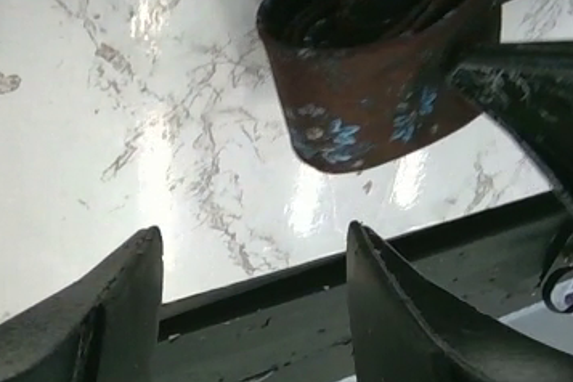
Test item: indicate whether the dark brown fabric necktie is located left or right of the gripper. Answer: right
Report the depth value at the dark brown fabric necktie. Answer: 8.1 inches
